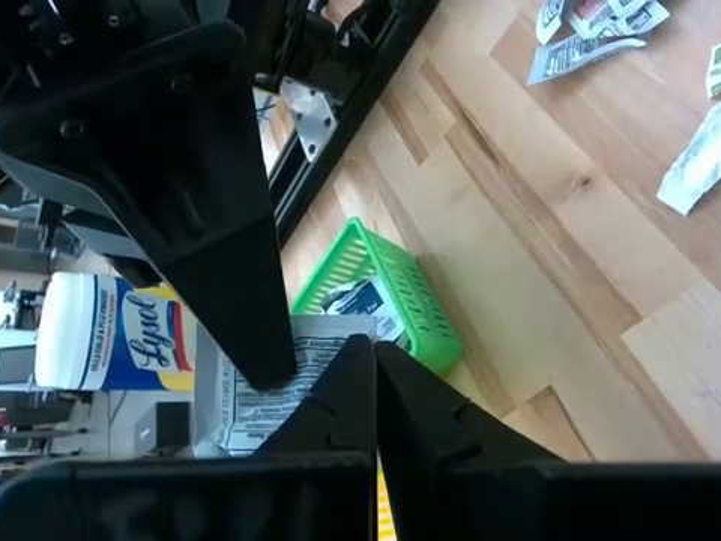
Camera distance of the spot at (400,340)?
29.4cm

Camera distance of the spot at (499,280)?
29.5cm

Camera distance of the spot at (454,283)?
32.4cm

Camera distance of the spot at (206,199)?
11.1cm

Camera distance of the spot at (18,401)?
343.1cm

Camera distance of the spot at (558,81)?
28.2cm

